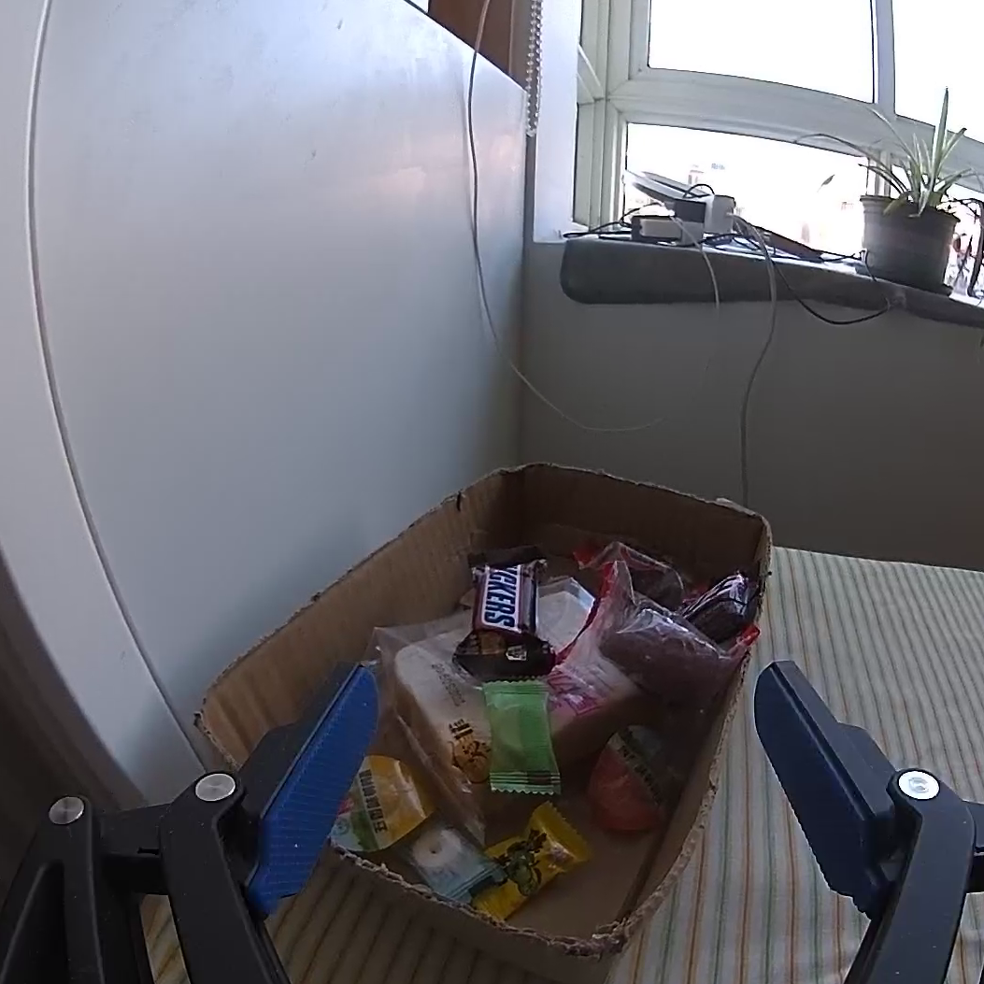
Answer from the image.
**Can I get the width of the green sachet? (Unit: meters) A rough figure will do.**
0.02 meters

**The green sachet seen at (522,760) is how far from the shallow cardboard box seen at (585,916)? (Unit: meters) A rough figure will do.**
0.06 meters

